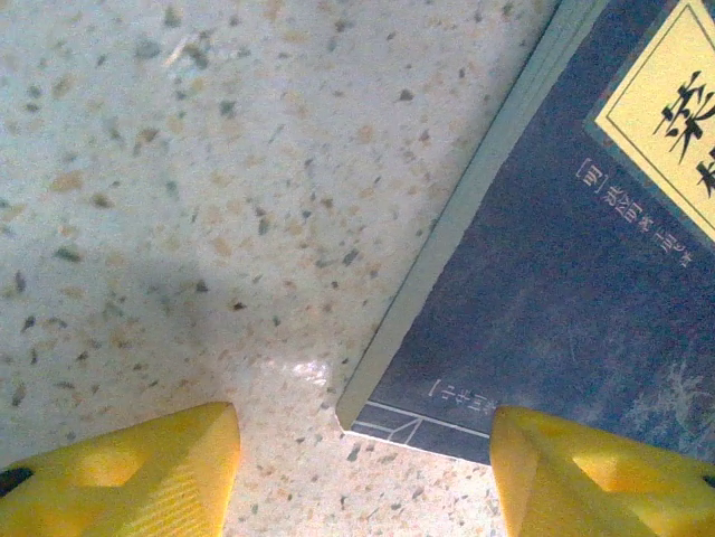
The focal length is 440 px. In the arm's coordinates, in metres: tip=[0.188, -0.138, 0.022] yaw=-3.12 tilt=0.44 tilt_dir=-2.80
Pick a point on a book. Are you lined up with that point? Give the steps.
Book: pixel (556, 291)
Where the gripper would land: (348, 405)
Gap right in the picture ≈ 0.053 m
Gap up in the picture ≈ 0.022 m
Picture right, in the arm's axes = (cos(yaw), sin(yaw)) = (cos(-3.12), sin(-3.12)) = (-1.000, -0.022)
Picture up, in the arm's axes = (-sin(yaw), cos(yaw)) = (0.022, -1.000)
Move = gap right × picture right + gap up × picture up = 0.053 × (-1.000, -0.022) + 0.022 × (0.022, -1.000) = (-0.053, -0.023) m
Target = tip + move = (0.188, -0.138) + (-0.053, -0.023) = (0.135, -0.161) m
Distance to move = √((-0.053)² + (-0.023)²) = 0.058 m
Lined up (within 0.02 m)? 0.058 ≥ 0.02, so no
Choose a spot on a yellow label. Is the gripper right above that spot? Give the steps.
Yellow label: pixel (659, 114)
Where the gripper would land: (348, 405)
Gap right in the picture ≈ 0.074 m
Gap up in the picture ≈ 0.063 m
Picture right, in the arm's axes = (cos(yaw), sin(yaw)) = (cos(-3.12), sin(-3.12)) = (-1.000, -0.022)
Picture up, in the arm's axes = (-sin(yaw), cos(yaw)) = (0.022, -1.000)
Move = gap right × picture right + gap up × picture up = 0.074 × (-1.000, -0.022) + 0.063 × (0.022, -1.000) = (-0.073, -0.065) m
Target = tip + move = (0.188, -0.138) + (-0.073, -0.065) = (0.115, -0.203) m
Distance to move = √((-0.073)² + (-0.065)²) = 0.098 m
Lined up (within 0.02 m)? 0.098 ≥ 0.02, so no
